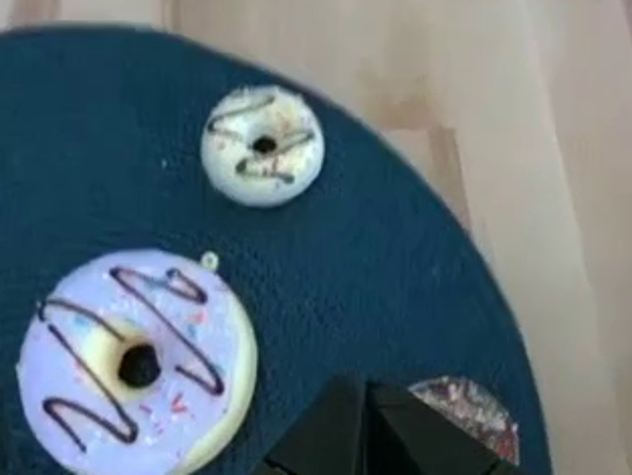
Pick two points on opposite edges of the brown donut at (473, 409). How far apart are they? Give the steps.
Physical span ~ 3.7 cm
Opposite edges: (429, 378), (518, 442)
Span in the image = sqrt((518 - 429)**2 + (442 - 378)**2) = 110 px
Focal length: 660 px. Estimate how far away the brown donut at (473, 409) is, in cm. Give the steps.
Distance = focal length * physical span / span in the image = 660 * 3.7 / 110 = 22.2 cm
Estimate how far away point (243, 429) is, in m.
0.242
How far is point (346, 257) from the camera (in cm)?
26.2
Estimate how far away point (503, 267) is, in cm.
26.4
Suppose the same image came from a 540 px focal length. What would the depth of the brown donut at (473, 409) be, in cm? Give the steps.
Distance = focal length * physical span / span in the image = 540 * 3.7 / 110 = 18.2 cm
